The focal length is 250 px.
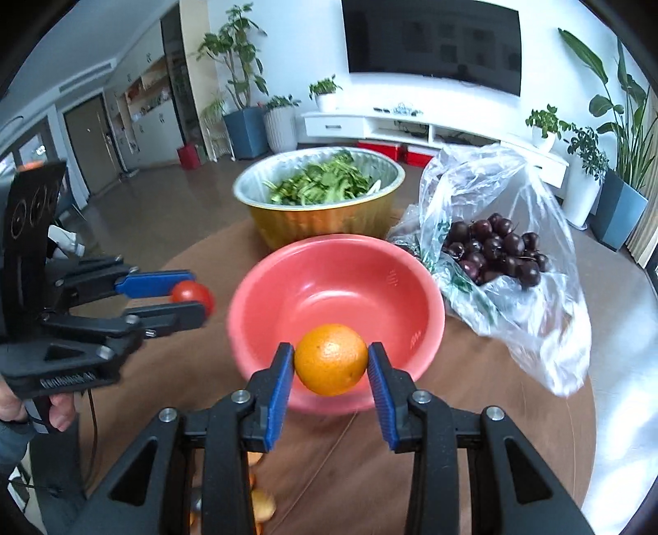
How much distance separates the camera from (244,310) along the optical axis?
0.23 m

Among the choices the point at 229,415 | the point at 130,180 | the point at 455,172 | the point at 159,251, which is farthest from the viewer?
the point at 130,180

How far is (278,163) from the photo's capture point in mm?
407

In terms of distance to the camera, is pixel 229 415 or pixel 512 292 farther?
pixel 512 292

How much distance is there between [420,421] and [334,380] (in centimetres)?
4.6

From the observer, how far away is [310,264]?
11.29 inches

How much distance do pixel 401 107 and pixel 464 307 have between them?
6.333 ft

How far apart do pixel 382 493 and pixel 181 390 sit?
0.730 ft

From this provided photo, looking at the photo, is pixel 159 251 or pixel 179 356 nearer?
pixel 179 356

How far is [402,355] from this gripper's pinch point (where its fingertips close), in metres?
0.11

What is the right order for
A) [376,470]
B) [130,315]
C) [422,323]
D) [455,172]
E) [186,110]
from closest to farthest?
1. [130,315]
2. [376,470]
3. [422,323]
4. [455,172]
5. [186,110]

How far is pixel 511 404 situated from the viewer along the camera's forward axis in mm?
182

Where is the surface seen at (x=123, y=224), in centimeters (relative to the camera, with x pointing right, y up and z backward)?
(-196.0, 58.4, -173.6)

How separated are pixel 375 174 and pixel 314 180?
0.372 feet

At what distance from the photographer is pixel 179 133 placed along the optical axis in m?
2.38

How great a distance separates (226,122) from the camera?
1929 mm

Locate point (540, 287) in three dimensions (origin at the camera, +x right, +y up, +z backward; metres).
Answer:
(0.246, -0.002, -0.218)

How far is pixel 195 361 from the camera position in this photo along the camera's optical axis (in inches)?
9.78

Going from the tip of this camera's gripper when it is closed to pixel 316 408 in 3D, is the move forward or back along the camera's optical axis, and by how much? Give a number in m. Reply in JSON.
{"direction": "forward", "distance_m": 0.027}

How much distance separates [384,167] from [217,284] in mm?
311

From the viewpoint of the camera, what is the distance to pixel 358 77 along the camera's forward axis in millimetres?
1525

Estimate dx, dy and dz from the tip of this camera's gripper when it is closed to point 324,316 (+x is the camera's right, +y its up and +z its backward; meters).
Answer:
(-0.007, 0.003, -0.147)

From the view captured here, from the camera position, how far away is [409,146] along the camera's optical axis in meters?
1.63

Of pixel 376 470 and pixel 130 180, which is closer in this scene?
pixel 376 470

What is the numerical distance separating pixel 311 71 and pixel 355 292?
7.250 feet

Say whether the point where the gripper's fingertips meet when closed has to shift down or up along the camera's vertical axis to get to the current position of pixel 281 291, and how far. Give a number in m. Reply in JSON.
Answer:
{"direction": "up", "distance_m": 0.030}

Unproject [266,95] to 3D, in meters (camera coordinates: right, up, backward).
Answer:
(-0.599, 1.776, -1.811)
